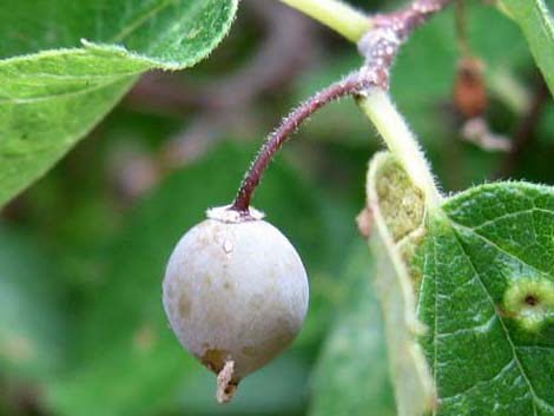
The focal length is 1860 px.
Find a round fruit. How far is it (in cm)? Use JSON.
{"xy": [236, 295], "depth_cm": 10.1}
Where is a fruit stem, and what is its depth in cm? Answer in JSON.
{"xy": [291, 126], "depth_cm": 10.4}
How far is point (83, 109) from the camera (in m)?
0.11
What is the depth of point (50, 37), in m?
0.12
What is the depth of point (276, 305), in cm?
10.2
